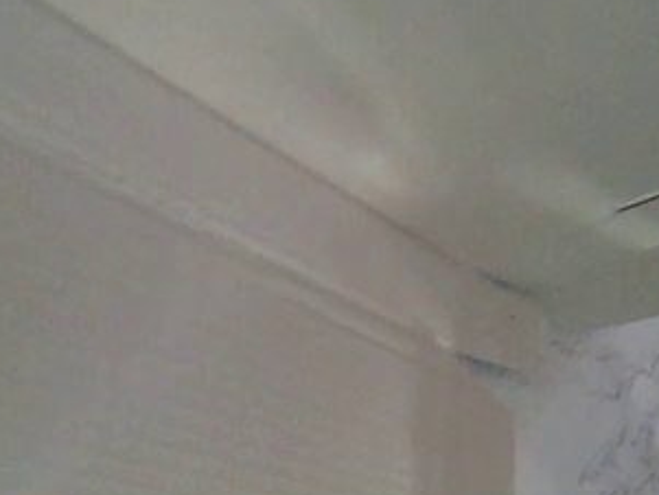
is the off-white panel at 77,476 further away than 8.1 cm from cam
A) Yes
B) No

A

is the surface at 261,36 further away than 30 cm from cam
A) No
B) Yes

A

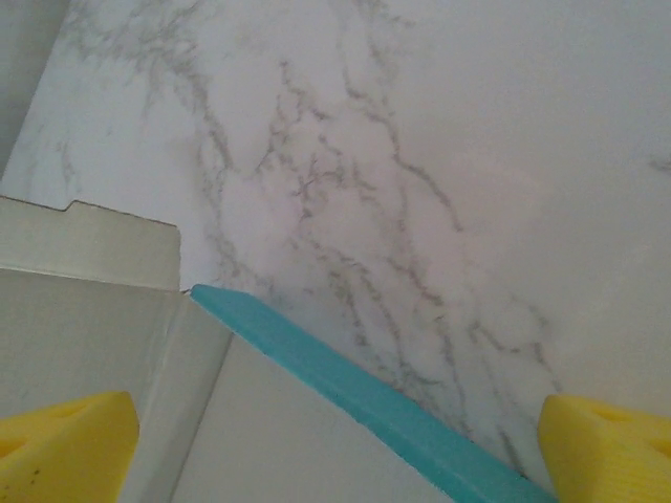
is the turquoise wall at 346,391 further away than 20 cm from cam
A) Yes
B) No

B

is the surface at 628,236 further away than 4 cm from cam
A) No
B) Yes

B

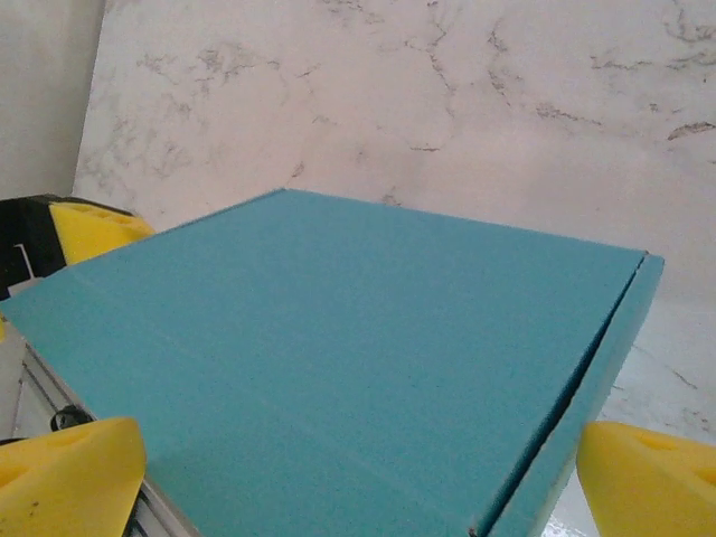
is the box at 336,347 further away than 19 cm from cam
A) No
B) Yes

A

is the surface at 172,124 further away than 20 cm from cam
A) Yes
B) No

A

